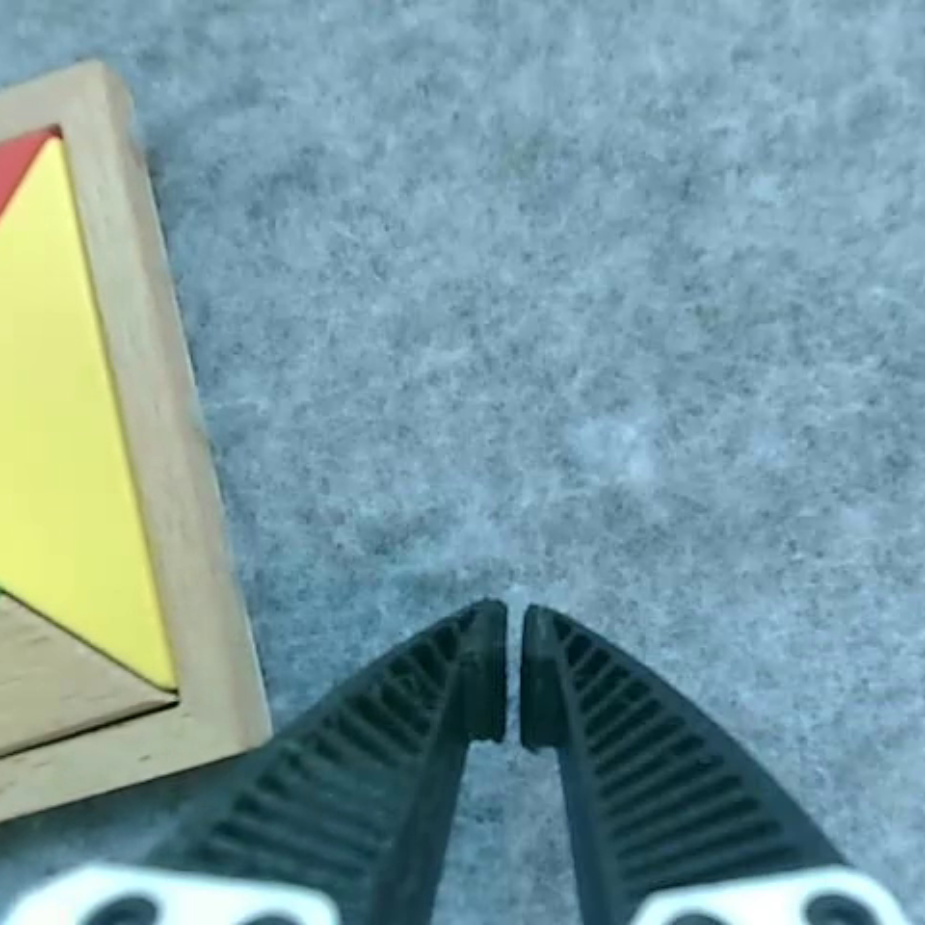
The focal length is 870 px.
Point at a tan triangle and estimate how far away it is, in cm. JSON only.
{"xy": [26, 688], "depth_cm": 13.5}
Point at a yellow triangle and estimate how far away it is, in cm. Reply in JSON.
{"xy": [29, 502], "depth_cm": 13.9}
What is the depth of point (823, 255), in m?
0.14
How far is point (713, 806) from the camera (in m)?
0.09
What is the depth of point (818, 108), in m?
0.15
